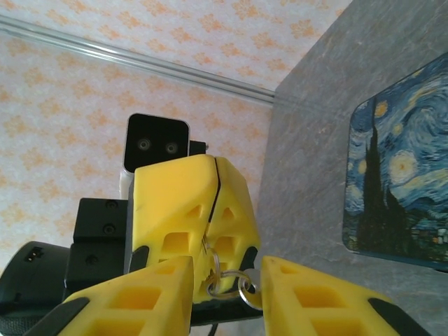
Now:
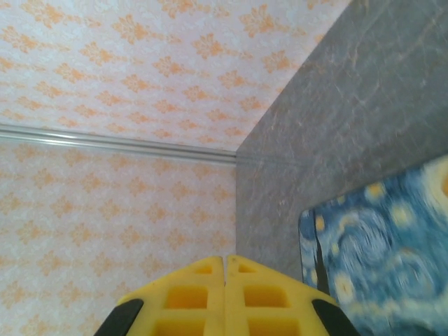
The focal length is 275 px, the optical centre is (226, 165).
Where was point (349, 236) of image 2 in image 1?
[421, 109]
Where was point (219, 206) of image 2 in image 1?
[249, 143]
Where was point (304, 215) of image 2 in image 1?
[361, 108]
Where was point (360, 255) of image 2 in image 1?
[433, 125]
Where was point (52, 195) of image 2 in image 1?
[89, 107]
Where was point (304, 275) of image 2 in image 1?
[349, 169]
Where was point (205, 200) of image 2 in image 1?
[236, 136]
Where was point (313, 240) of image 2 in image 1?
[369, 130]
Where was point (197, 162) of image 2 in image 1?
[233, 96]
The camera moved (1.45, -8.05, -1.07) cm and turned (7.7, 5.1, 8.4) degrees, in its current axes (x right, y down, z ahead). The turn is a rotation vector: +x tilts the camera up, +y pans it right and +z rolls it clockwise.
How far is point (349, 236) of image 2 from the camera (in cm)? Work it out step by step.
Same point in image 1: (421, 109)
Lens distortion: small
Corrected for the turn = (421, 109) rotated by (-7.7, -5.1, -8.4) degrees = (376, 125)
Parallax in y = 125 - 236 = -111 px
Pixels from centre = 125 - 165 = -40 px
Depth = (focal length × move down - pixels from centre × move ahead) / parallax = (275 × (-8.05) - (-40) × (-1.07)) / (-111) = (-2213.75 - 42.8) / (-111) = -2256.55 / (-111) = 20.3 cm
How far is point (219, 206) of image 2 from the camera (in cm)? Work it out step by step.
Same point in image 1: (249, 143)
Lens distortion: small
Corrected for the turn = (249, 143) rotated by (-7.7, -5.1, -8.4) degrees = (224, 179)
Parallax in y = 179 - 206 = -27 px
Pixels from centre = 179 - 165 = 14 px
Depth = (focal length × move down - pixels from centre × move ahead) / parallax = (275 × (-8.05) - 14 × (-1.07)) / (-27) = (-2213.75 - (-14.98)) / (-27) = -2198.77 / (-27) = 81.4 cm
